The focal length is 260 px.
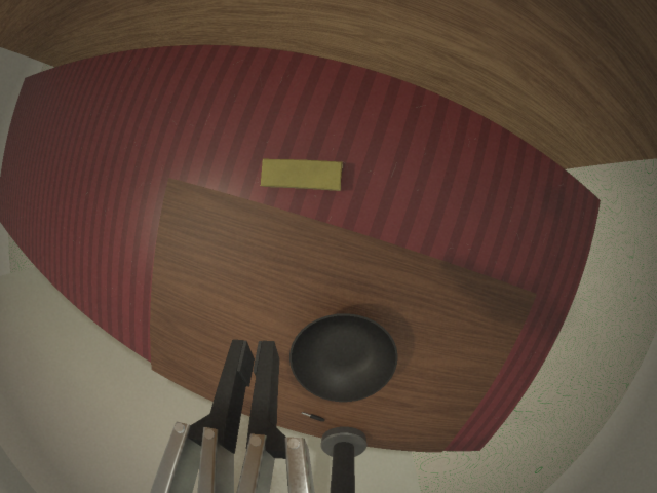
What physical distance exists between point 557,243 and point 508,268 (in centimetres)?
12.8

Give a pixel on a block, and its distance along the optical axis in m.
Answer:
(302, 174), 0.324 m

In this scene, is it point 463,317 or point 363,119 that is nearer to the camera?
point 363,119

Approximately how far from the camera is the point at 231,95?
1.101ft

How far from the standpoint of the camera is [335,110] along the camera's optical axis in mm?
332

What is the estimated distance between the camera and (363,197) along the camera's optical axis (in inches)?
13.68

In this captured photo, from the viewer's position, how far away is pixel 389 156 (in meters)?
0.34

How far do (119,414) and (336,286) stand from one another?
74.9 cm

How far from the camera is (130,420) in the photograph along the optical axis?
0.46 metres

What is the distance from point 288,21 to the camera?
34.0 cm

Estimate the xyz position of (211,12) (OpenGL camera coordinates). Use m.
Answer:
(-0.230, 0.462, -0.321)

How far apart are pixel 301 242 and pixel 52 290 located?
1.33 m

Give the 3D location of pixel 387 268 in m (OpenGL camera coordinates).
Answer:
(0.084, -0.031, -0.359)

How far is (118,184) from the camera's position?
1.204 ft

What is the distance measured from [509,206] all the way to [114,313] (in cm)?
78.0

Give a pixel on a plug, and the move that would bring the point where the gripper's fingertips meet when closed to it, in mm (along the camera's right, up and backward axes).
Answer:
(314, 417), offset (15, -253, -266)

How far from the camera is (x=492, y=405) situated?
1.264ft

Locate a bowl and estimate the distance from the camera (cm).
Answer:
(343,357), 37.8 cm

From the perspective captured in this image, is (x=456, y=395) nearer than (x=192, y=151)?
No

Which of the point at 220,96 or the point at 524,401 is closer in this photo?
the point at 220,96
